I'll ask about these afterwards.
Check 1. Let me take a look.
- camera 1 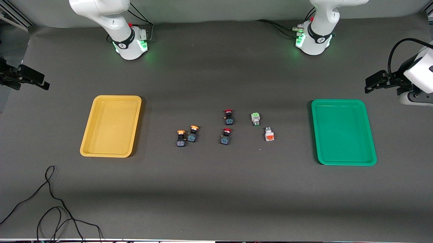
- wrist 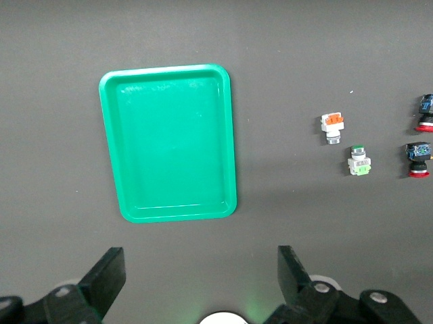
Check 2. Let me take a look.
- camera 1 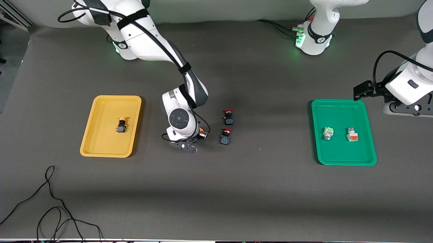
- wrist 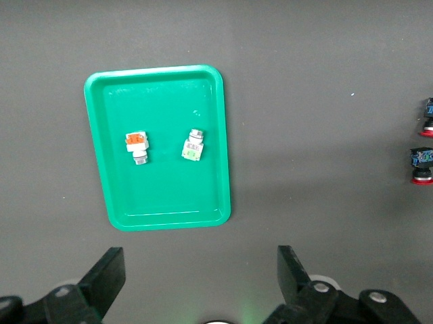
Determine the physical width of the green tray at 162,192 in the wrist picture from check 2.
approximately 265 mm
